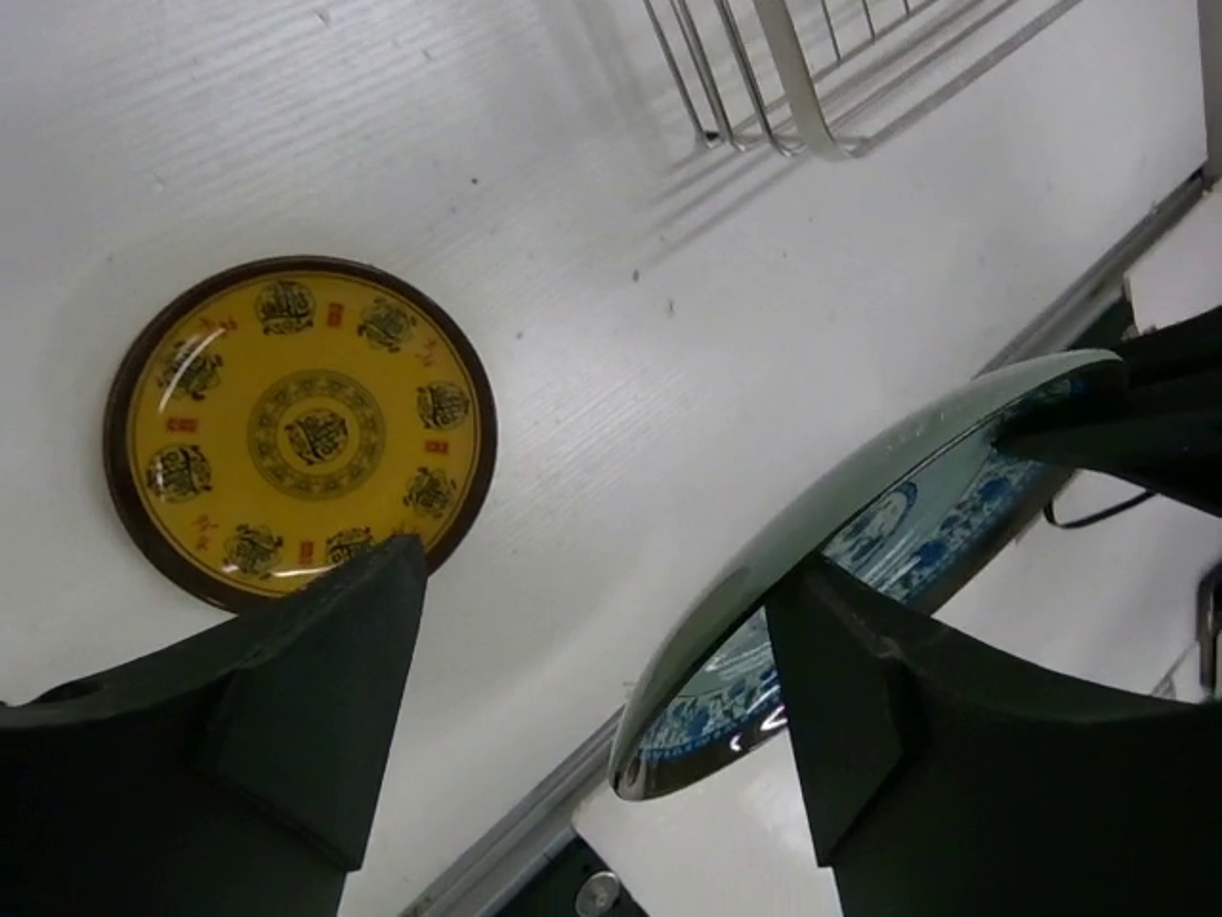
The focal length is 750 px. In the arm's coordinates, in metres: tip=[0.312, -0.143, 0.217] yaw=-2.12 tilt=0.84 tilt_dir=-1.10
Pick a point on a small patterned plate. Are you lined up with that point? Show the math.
Small patterned plate: at (302, 415)
Going straight down, the gripper lands at: (587, 550)
Gap right in the picture ≈ -0.026 m
Gap up in the picture ≈ 0.008 m
Picture right, in the arm's axes = (cos(yaw), sin(yaw)) = (cos(-2.12), sin(-2.12)) = (-0.522, -0.853)
Picture up, in the arm's axes = (-sin(yaw), cos(yaw)) = (0.853, -0.522)
Move = gap right × picture right + gap up × picture up = -0.026 × (-0.522, -0.853) + 0.008 × (0.853, -0.522) = (0.020, 0.018) m
Goal = tip + move = (0.312, -0.143) + (0.020, 0.018) = (0.332, -0.125) m
Distance to move = √(0.020² + 0.018²) = 0.027 m
Lined up (within 0.02 m)? 0.027 ≥ 0.02, so no
